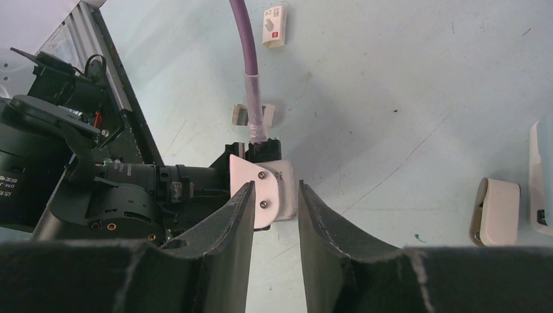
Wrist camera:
the spot at pixel (x=368, y=13) compared to the spot at pixel (x=119, y=88), nearer: The spot at pixel (x=368, y=13).
the slim pale stapler at pixel (x=540, y=169) camera distance: 26.0 cm.
the spot at pixel (x=281, y=235) observed depth: 35.5 cm.
